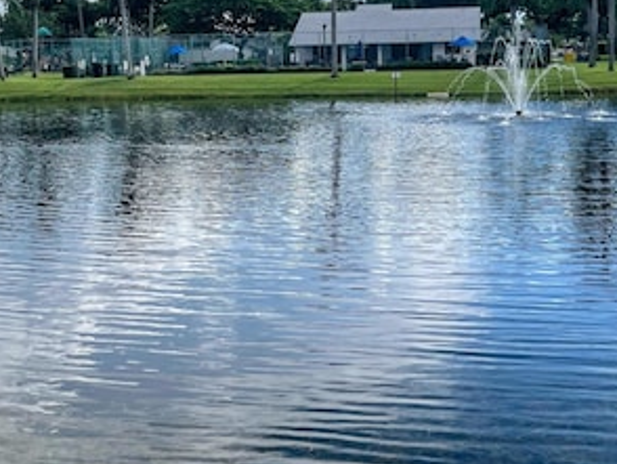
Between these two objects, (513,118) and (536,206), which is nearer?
(536,206)

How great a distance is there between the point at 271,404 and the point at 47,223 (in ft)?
31.9

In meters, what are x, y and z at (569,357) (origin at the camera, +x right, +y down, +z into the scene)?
(2.41, 1.15, 9.18)

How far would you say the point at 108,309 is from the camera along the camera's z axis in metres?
11.3

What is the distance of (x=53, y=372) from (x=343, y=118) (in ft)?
98.7

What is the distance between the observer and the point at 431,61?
78.8 metres

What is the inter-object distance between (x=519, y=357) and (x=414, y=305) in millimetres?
2063

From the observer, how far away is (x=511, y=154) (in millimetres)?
25008

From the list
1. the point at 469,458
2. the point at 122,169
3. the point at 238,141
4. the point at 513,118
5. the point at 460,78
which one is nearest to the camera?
the point at 469,458

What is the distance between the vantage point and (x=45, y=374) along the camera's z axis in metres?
9.11

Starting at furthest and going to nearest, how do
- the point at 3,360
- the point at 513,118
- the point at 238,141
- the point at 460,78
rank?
the point at 460,78 → the point at 513,118 → the point at 238,141 → the point at 3,360

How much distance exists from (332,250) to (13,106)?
42.4m

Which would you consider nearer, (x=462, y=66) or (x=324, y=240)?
(x=324, y=240)

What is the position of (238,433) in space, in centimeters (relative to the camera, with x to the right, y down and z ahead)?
(-54, 153, 759)

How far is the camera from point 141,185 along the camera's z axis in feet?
69.1

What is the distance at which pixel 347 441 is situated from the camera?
7383 mm

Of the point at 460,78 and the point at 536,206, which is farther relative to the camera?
the point at 460,78

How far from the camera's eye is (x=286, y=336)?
32.9 ft

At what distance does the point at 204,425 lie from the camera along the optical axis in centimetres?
778

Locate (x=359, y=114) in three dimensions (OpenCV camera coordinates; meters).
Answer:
(2.12, -4.87, 40.42)

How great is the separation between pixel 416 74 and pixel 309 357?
5848cm

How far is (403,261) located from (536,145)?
14777 mm

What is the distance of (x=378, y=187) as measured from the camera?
19.8 meters
